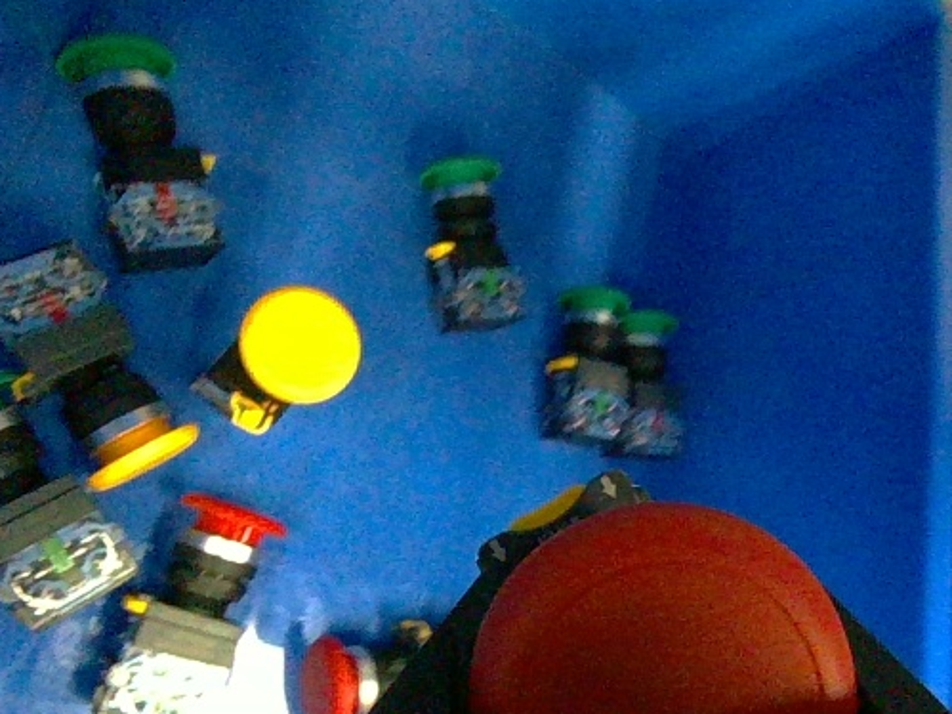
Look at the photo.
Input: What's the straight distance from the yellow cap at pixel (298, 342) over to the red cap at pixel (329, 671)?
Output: I get 116 mm.
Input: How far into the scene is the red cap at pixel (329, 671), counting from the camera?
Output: About 265 mm.
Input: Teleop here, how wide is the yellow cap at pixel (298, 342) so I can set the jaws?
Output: Best guess: 35 mm.
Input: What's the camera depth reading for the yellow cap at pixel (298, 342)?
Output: 228 mm or so.
